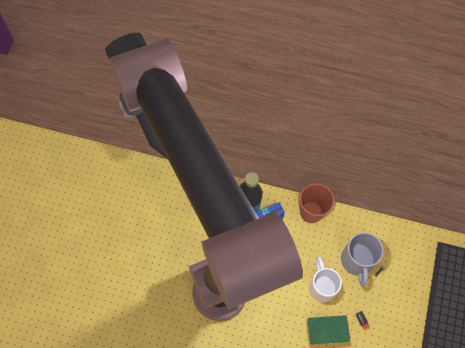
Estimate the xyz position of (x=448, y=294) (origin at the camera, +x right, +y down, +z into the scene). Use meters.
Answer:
(0.523, 0.293, 1.587)

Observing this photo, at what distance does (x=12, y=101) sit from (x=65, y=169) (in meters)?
1.10

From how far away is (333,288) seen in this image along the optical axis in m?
1.60

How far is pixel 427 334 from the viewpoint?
155.4 cm

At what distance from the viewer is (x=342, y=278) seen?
161.3cm

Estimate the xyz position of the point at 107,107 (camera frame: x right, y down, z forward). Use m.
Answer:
(-0.505, -0.269, 2.658)

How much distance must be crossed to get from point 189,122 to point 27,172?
31.92 inches

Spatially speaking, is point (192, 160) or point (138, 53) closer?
point (192, 160)

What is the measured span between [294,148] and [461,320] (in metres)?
1.18

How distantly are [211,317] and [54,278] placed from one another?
0.40 metres

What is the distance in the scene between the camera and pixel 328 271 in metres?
1.56

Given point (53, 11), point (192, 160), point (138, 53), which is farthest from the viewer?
point (53, 11)

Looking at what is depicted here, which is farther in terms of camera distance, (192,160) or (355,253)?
(355,253)

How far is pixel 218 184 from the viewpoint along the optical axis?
0.94 meters

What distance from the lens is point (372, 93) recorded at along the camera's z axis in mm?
2712

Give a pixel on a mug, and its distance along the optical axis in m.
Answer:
[324,283], 1.603 m

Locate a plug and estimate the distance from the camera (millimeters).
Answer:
(362, 320), 1560 millimeters

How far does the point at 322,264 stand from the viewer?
1.55 metres

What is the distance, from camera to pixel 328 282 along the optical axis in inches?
63.16
